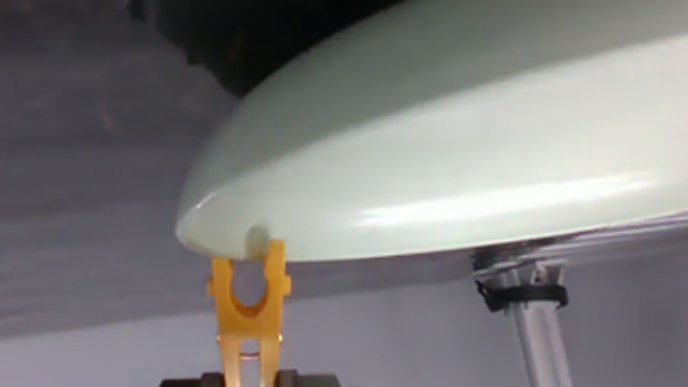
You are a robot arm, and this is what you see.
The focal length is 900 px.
Would the point at x=427, y=224 be farther from the viewpoint than the point at x=409, y=94?
[A] Yes
[B] No
Answer: A
Would the point at x=379, y=326 be farther from the viewpoint than the point at x=270, y=70?
[A] No
[B] Yes
Answer: B
Would the point at x=44, y=198 be farther from the viewpoint than the point at x=377, y=128?
[A] No
[B] Yes
Answer: B
At what distance from the camera does the point at x=495, y=224 appear?
[A] 159 mm
[B] 296 mm
[C] 85 mm
[D] 553 mm
Answer: B
Distance between the point at x=495, y=224 and the point at x=427, y=224 please
[A] 13 mm
[B] 24 mm
Answer: B
